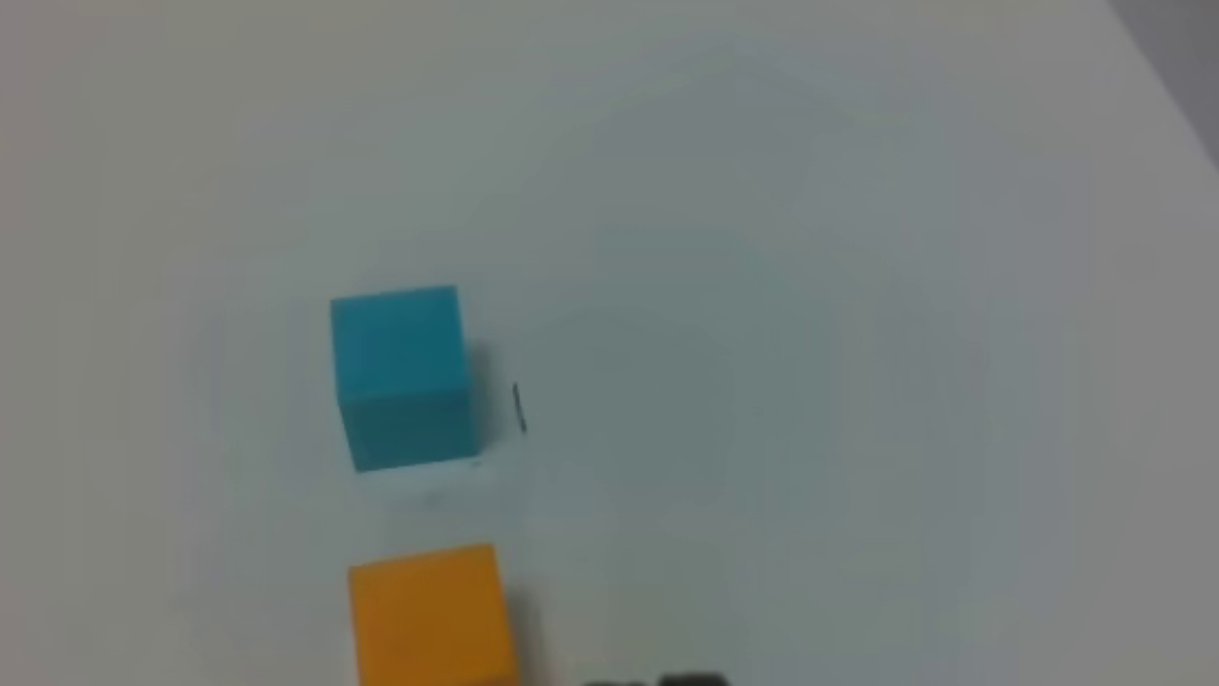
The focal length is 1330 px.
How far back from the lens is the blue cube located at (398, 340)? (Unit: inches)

16.2 in

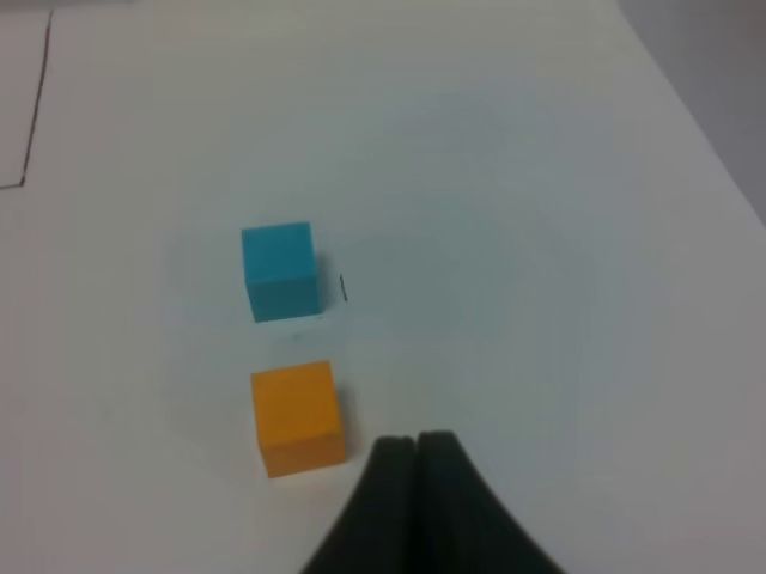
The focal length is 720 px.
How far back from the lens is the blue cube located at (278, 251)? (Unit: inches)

16.2 in

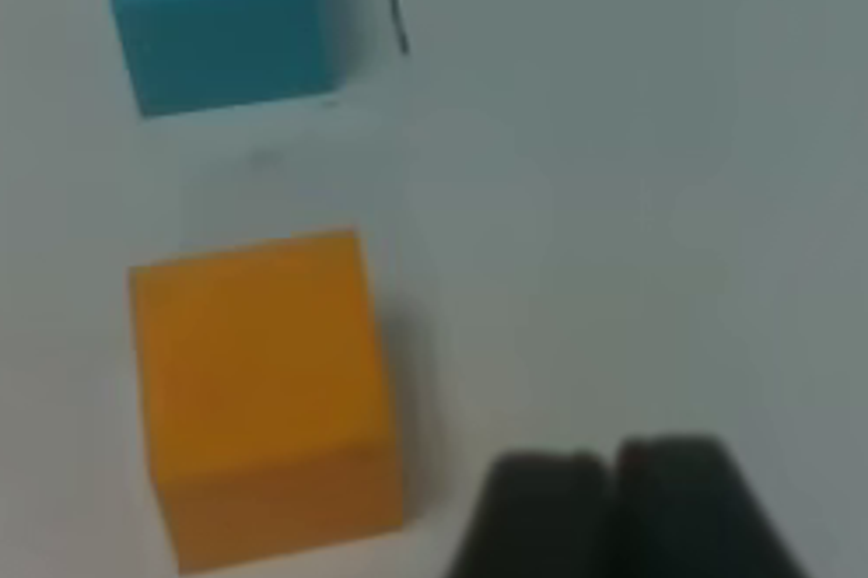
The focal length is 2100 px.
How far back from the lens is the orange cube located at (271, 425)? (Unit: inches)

13.6 in

